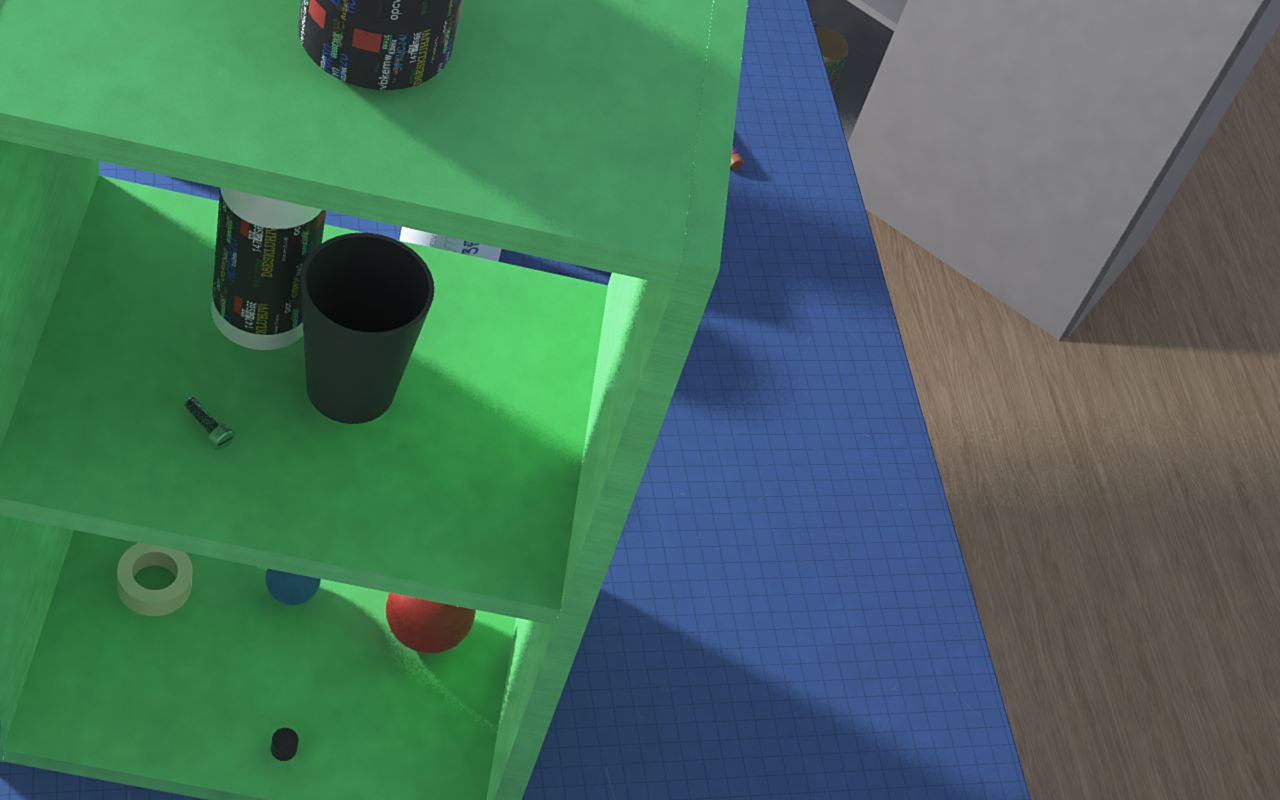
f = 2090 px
Operator: The bolt at (215, 430) is how far from the camera in m? Answer in JSON.
Robot: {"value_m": 1.20}
Operator: Which would the camera see as farther away: the cup at (361, 301) or the cap at (284, 744)? Answer in JSON.
Robot: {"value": "cap"}
Operator: Which has more distance from the camera: pixel (448, 615) or pixel (353, 495)? Answer in JSON.
Robot: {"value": "pixel (448, 615)"}
Operator: Report the point-to-point distance between the cap at (284, 744) and the cup at (361, 301). Give it in m. Answer in JSON.
Robot: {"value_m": 0.37}
